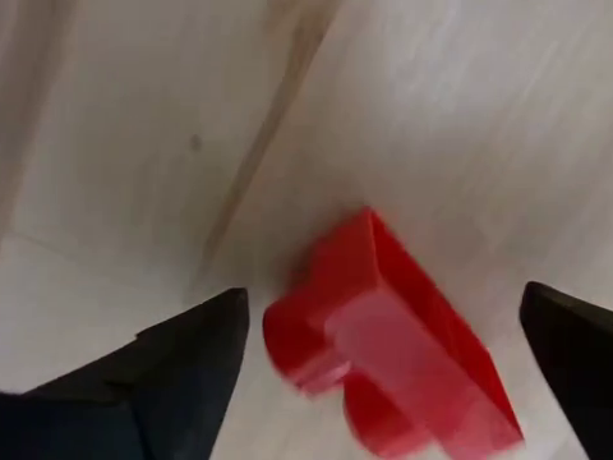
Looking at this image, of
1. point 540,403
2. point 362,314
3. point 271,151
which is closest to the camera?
point 362,314

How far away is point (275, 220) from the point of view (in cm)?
11.2

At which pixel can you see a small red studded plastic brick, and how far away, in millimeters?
[381,345], 81 millimeters

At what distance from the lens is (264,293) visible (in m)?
0.122

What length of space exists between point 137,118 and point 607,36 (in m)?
0.115

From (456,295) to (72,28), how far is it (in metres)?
0.119

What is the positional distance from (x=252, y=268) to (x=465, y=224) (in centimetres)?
6.1

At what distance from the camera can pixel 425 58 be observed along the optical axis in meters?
0.096

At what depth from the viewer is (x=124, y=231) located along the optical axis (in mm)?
114

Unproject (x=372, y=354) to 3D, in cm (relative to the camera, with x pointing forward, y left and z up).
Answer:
(8.3, -1.3, -2.5)

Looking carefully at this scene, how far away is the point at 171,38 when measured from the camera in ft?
0.312

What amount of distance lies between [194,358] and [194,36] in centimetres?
6.9

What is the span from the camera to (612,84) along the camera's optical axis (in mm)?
98

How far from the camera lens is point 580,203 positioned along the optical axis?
111mm

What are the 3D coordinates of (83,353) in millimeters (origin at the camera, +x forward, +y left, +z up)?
(130, 67, -37)

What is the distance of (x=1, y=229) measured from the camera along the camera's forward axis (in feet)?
0.374

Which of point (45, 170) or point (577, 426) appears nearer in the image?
point (577, 426)

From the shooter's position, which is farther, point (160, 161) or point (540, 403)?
point (540, 403)
